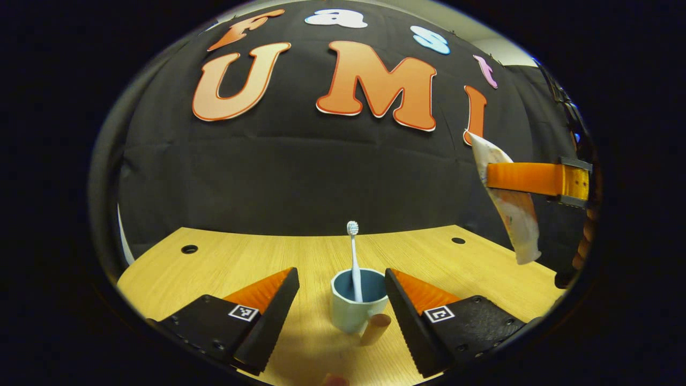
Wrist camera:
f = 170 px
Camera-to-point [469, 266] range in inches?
About 14.3 inches.

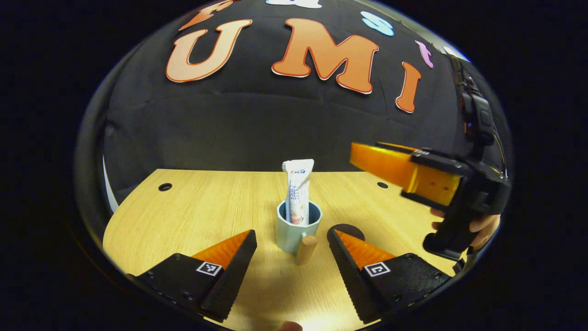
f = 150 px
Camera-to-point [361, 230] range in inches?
About 13.5 inches.

